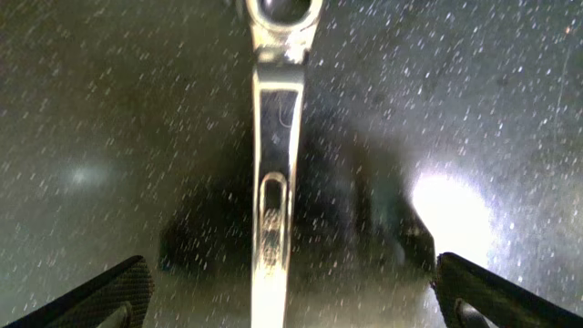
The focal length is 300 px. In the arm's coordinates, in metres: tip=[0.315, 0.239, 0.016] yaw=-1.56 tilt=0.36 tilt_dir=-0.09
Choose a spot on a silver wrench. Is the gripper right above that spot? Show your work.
Silver wrench: at (273, 182)
Where the gripper would land: (286, 268)
Error right in the image ≈ -0.004 m
Error up in the image ≈ 0.030 m
Image right, in the arm's axes = (cos(yaw), sin(yaw)) = (cos(-1.56), sin(-1.56)) = (0.011, -1.000)
Image up, in the arm's axes = (-sin(yaw), cos(yaw)) = (1.000, 0.011)
Move = error right · image right + error up · image up = -0.004 · (0.011, -1.000) + 0.030 · (1.000, 0.011) = (0.030, 0.004) m
Target = tip + move = (0.315, 0.239) + (0.030, 0.004) = (0.345, 0.243) m
Length of the move = √(0.030² + 0.004²) = 0.030 m
Lined up (within 0.02 m)? 0.030 ≥ 0.02, so no
